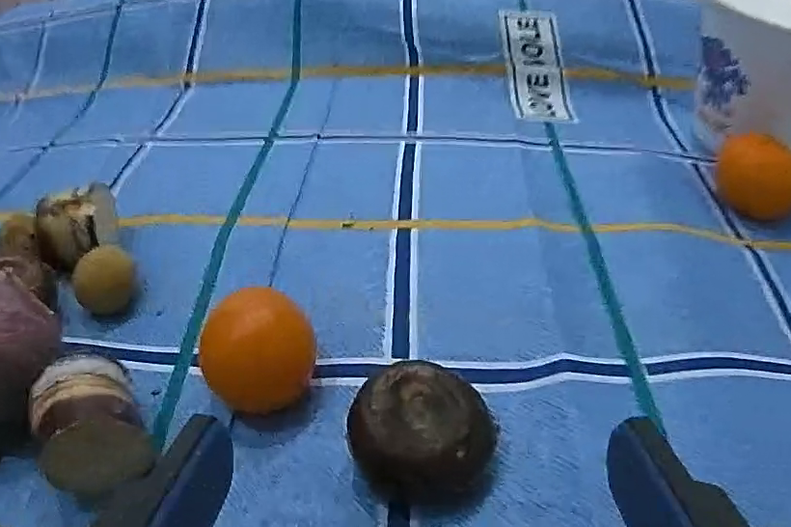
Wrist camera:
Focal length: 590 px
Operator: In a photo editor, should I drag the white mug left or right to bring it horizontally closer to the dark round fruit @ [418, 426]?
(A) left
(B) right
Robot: A
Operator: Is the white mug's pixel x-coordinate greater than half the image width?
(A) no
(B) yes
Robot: B
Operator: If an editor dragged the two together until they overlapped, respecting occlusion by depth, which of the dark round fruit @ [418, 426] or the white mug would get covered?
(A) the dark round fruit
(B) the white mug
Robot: B
